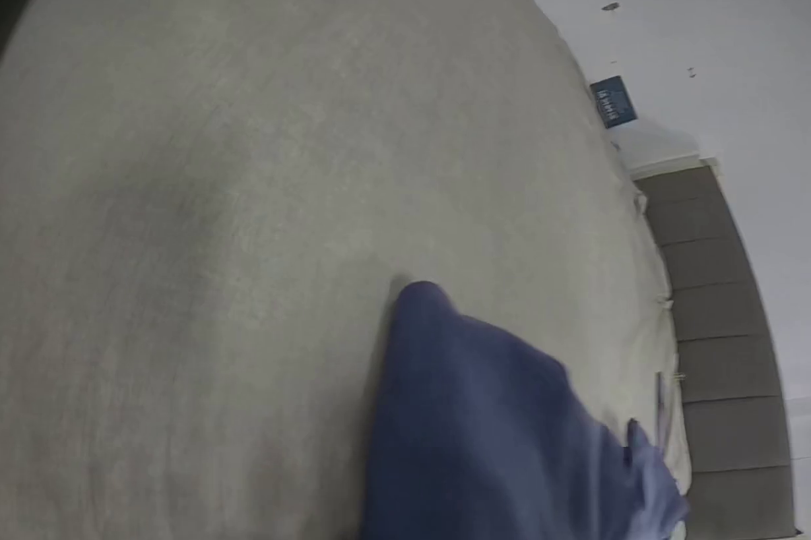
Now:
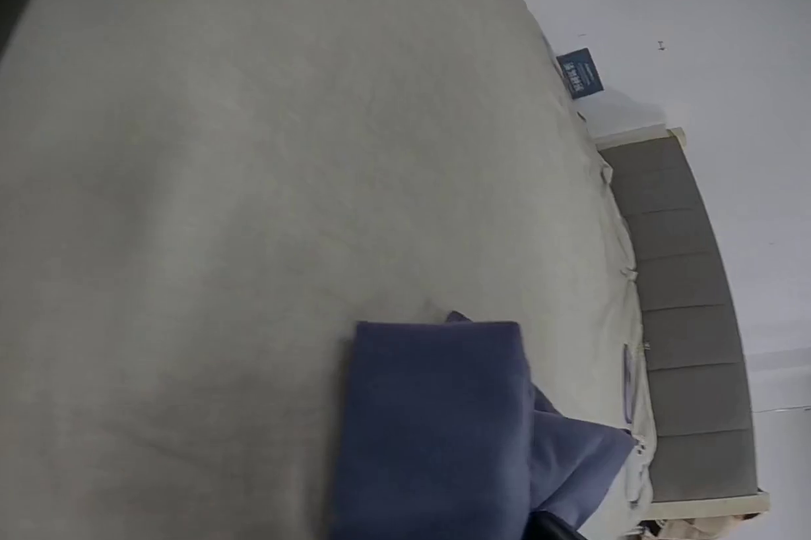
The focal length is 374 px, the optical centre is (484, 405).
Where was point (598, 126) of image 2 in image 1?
[633, 156]
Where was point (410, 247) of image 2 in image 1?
[389, 185]
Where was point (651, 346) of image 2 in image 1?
[686, 377]
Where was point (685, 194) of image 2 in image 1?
[720, 222]
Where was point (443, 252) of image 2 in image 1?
[432, 203]
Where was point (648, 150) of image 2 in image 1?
[683, 179]
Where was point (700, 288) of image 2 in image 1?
[736, 318]
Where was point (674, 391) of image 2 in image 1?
[710, 425]
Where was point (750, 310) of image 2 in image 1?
[788, 351]
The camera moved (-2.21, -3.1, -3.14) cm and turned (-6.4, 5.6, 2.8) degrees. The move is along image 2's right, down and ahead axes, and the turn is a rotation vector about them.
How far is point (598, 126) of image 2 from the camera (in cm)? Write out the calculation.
Match in image 1: (633, 156)
Lens distortion: too large to triangulate
Depth by eye ≈ 100.6 cm
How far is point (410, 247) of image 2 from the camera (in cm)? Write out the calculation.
Match in image 1: (389, 185)
Lens distortion: too large to triangulate
Depth by eye ≈ 14.1 cm
